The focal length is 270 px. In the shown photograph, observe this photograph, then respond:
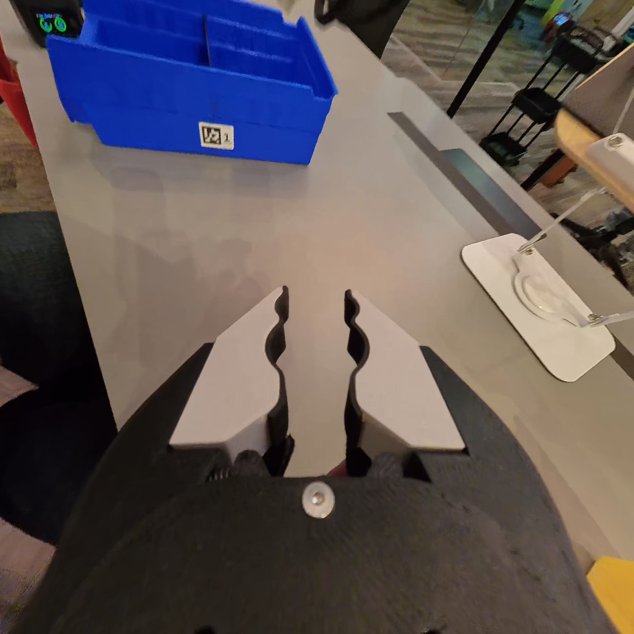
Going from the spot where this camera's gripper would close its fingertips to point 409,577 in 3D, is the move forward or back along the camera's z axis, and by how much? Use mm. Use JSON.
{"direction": "back", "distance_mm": 112}

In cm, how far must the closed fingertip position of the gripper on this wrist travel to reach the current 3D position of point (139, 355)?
18.0

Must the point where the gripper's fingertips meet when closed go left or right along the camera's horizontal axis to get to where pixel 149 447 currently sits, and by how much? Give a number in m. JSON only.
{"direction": "left", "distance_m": 0.039}

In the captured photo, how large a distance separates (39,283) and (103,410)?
140 mm

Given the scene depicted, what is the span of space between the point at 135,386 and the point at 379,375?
22.1cm

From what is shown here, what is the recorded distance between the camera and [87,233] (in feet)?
0.884

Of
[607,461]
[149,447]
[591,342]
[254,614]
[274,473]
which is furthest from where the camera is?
[591,342]

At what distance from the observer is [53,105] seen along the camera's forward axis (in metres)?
0.336

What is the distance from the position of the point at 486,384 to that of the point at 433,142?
1.655 ft

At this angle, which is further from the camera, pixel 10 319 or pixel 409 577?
pixel 10 319

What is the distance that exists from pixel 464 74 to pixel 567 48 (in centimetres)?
180.0

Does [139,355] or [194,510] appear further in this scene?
[139,355]

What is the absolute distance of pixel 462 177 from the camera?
0.514m

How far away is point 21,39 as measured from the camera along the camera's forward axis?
1.271 feet

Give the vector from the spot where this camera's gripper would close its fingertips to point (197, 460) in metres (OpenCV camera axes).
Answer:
(-0.027, 0.047, -0.093)

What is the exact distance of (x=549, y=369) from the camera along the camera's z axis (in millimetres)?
341

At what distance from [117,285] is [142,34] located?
15.55 inches

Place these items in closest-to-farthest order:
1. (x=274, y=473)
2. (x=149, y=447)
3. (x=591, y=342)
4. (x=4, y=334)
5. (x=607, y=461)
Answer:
1. (x=149, y=447)
2. (x=274, y=473)
3. (x=4, y=334)
4. (x=607, y=461)
5. (x=591, y=342)

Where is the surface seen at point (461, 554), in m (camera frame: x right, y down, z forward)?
(0.023, 0.039, 0.043)

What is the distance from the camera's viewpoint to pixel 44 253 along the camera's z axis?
275 mm

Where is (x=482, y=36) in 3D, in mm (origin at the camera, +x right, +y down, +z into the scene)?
(2270, -3840, 3646)

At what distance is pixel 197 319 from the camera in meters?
0.259

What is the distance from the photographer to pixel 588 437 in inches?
12.21

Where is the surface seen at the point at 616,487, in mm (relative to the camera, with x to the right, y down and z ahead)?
(325, 185, 289)

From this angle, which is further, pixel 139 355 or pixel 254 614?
pixel 139 355

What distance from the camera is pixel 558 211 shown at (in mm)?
2047

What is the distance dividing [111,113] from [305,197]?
0.234 meters
